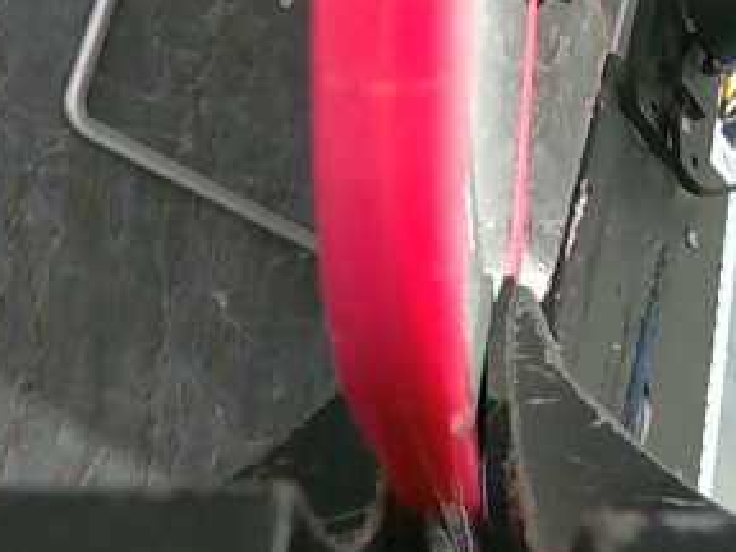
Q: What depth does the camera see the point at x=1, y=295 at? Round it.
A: About 23 centimetres.
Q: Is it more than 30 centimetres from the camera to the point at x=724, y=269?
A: Yes.
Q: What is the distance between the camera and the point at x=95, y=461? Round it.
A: About 23 centimetres.
